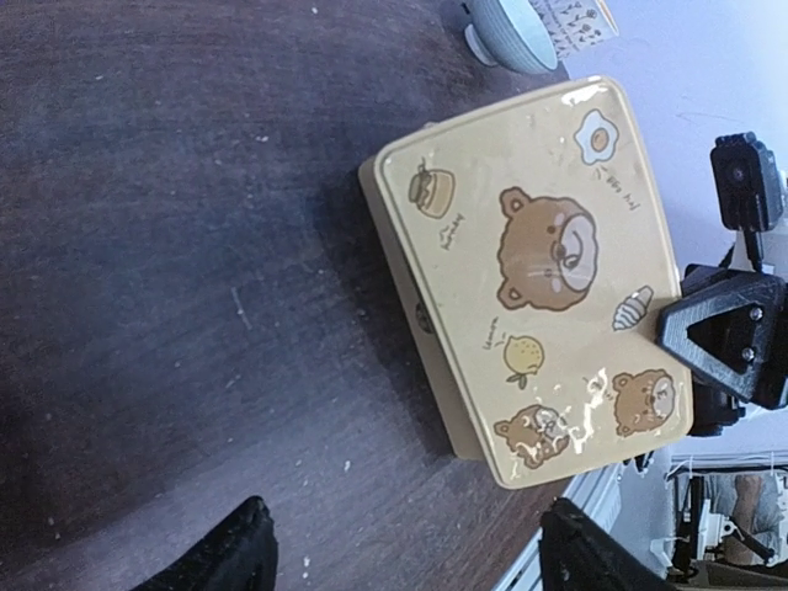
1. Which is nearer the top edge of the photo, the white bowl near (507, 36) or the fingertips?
the white bowl near (507, 36)
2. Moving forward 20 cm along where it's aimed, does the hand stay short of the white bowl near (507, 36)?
yes
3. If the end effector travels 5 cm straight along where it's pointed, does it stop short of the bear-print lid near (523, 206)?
yes
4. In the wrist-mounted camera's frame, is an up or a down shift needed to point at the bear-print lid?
up
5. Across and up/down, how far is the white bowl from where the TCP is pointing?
right 8.4 cm, up 17.6 cm
